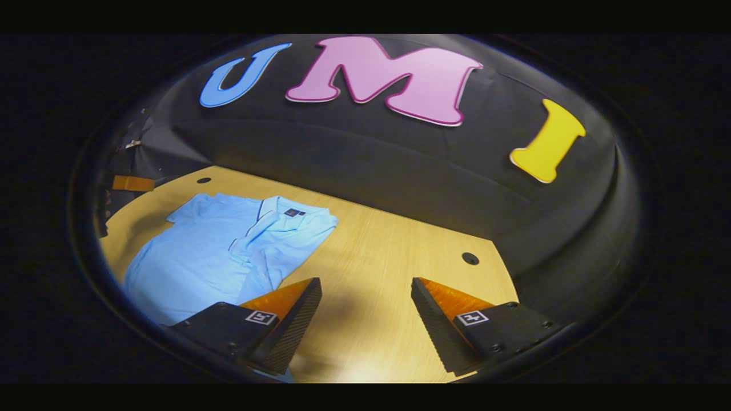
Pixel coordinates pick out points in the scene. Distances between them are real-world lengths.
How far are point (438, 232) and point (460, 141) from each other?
0.324m

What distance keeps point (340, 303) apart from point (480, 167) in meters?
0.432

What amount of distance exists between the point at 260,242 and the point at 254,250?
2.8cm

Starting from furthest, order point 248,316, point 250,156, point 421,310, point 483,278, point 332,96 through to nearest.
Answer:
point 250,156 → point 483,278 → point 332,96 → point 421,310 → point 248,316

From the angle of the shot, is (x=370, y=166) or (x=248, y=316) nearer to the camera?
(x=248, y=316)

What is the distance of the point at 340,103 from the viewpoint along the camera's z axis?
0.283 m

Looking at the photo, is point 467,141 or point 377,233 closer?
point 467,141

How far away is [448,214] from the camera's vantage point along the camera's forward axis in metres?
0.466

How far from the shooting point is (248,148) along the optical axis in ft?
1.402

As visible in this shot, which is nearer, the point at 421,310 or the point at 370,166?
the point at 421,310

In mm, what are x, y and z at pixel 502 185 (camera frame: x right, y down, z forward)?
(355, -100, 325)

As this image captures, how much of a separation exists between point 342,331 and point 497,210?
511mm

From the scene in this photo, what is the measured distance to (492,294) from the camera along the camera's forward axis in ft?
0.990

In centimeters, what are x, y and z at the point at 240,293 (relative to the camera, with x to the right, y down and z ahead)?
(-19.4, 13.1, 18.3)

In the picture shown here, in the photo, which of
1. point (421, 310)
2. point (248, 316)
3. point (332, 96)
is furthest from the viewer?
point (332, 96)

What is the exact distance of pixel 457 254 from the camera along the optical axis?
0.430m

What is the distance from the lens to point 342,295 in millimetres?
254

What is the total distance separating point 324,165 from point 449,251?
437 millimetres

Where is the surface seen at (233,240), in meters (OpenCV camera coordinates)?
(-0.263, 0.048, 0.259)

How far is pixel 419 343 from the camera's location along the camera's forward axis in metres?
0.190

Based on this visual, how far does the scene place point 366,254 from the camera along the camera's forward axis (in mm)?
356

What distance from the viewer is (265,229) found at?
0.318 meters

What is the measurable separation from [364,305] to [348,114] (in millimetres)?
423
